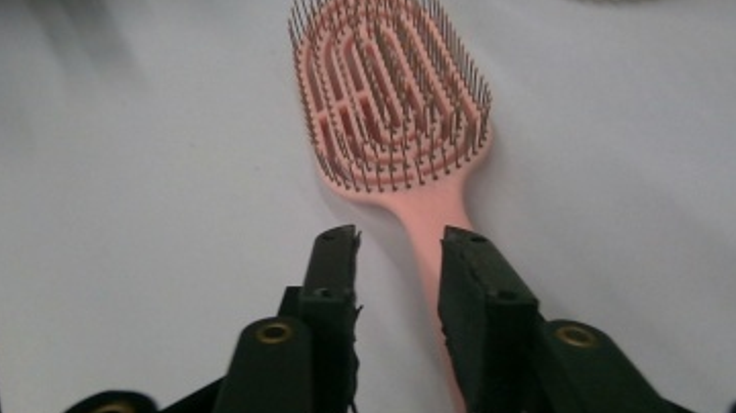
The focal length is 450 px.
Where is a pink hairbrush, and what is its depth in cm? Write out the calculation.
Location: (395, 97)
Edges: (322, 171), (491, 138)
Size in pixels = sqrt((491 - 322)^2 + (171 - 138)^2) = 172 px
Physical size: about 6.6 cm
Depth = focal length * physical size / size in pixels = 450 * 6.6 / 172 = 17.3 cm
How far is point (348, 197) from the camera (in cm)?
16.5
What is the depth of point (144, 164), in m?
0.213
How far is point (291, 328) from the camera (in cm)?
7.2
